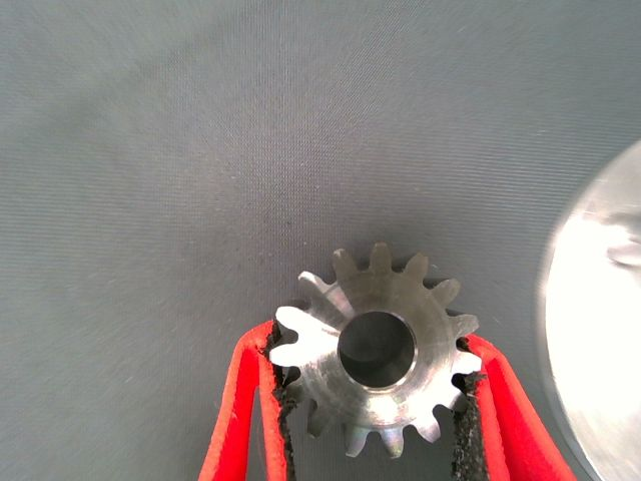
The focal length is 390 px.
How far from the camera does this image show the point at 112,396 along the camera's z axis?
11.1 centimetres

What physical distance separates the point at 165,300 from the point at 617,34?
0.171 metres

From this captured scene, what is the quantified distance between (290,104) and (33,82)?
0.255ft

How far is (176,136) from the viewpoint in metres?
0.118

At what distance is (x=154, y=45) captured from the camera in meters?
0.120

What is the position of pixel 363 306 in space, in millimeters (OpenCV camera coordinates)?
(7, 13, 80)

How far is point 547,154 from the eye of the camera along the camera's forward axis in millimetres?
126

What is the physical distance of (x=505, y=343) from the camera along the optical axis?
0.119 meters

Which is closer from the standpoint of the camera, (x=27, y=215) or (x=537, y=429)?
(x=537, y=429)

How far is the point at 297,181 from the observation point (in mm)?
119

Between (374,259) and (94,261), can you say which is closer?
(374,259)

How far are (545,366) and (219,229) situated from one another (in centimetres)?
10.6

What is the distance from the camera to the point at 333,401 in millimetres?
77

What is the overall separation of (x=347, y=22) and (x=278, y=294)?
89mm

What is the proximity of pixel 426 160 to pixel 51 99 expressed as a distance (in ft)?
0.380

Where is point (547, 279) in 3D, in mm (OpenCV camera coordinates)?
(69, 11, 121)

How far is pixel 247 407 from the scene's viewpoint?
0.239 ft

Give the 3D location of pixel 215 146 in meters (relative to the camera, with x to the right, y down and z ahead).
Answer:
(-0.034, -0.030, 0.119)

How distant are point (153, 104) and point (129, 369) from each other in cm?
7.9

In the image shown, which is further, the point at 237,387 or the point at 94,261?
the point at 94,261

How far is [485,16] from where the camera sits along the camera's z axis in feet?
0.421
